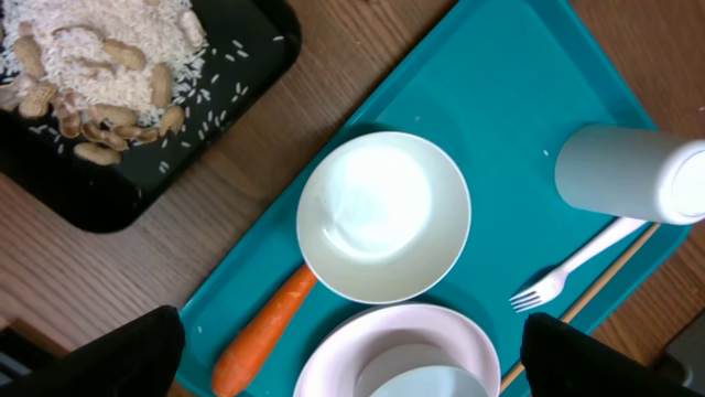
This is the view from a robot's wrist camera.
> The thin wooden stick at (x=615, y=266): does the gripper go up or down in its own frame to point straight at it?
It's down.
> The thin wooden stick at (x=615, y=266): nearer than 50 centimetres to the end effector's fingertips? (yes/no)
Yes.
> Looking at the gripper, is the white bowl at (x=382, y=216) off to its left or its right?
For the white bowl at (x=382, y=216), it's right.
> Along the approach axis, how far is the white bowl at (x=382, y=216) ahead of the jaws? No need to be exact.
Something like 18 centimetres.
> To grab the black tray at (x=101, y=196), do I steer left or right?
Left for the black tray at (x=101, y=196).
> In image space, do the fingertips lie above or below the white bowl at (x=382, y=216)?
The fingertips appear below the white bowl at (x=382, y=216) in the photo.
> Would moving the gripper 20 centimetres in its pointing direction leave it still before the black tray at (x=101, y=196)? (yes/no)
No.
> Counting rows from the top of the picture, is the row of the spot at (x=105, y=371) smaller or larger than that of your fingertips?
The row number is larger for the spot at (x=105, y=371).
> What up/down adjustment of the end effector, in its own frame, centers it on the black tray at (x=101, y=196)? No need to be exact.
The gripper's vertical error to the black tray at (x=101, y=196), expressed in its own frame, is 4 centimetres down.
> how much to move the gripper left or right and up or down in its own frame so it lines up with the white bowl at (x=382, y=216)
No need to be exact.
Shift 2 centimetres to the right and 7 centimetres down.
